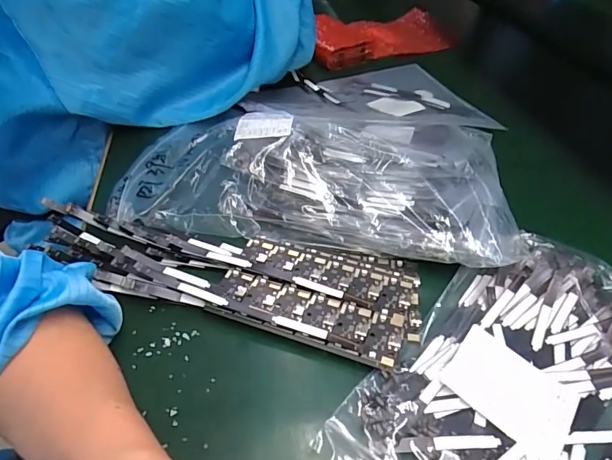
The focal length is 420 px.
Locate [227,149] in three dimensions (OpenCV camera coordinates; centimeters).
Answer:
(-6.7, -6.9, 36.1)

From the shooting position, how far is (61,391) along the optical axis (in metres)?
0.20

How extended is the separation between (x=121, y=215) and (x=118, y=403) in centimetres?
19.2

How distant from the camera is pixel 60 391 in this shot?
0.650 feet

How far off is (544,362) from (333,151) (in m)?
0.22

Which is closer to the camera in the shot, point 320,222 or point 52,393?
point 52,393

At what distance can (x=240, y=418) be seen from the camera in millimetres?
244

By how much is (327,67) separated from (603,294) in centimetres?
46.1

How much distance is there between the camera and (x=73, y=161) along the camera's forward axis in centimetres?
51.1

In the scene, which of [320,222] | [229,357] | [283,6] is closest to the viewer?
[229,357]

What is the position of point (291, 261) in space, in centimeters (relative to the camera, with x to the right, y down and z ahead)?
(-1.1, 2.5, 32.7)

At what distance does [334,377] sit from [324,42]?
516 millimetres

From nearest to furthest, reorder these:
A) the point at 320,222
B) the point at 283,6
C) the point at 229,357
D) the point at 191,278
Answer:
the point at 229,357 → the point at 191,278 → the point at 320,222 → the point at 283,6

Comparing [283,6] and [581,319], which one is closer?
[581,319]

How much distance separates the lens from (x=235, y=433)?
9.32 inches

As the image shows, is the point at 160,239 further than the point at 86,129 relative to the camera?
No

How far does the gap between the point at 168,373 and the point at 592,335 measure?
0.28 meters

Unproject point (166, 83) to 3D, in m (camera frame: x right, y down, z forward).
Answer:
(-0.150, -0.157, 0.452)

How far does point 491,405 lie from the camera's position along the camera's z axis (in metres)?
0.24

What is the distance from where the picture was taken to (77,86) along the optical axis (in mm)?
420

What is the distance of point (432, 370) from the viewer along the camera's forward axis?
0.26 meters

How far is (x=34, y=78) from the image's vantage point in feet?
1.33

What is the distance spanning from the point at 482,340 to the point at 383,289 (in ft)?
0.24
